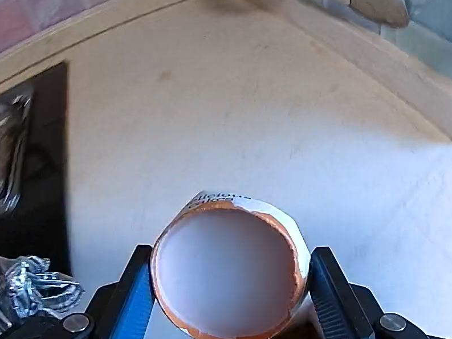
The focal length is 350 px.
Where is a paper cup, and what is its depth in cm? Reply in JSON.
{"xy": [231, 261], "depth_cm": 10.9}
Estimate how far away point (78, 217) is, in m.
0.249
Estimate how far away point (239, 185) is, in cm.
24.3
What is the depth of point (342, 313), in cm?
8.2
